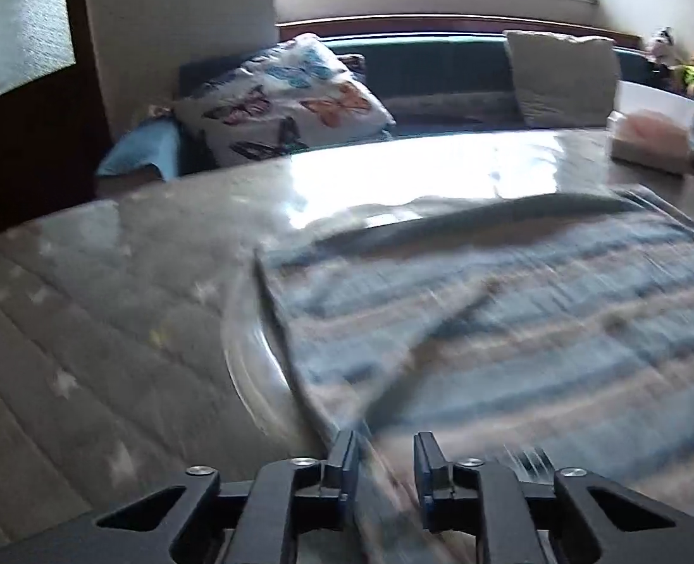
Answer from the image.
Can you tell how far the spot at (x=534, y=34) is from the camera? 175 cm.
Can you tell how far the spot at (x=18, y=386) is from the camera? 30 cm.
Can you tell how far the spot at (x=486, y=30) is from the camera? 223 cm.
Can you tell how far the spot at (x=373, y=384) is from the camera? 26 cm.
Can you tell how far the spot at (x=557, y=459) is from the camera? 21 cm.
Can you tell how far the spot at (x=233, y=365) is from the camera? 30 cm.
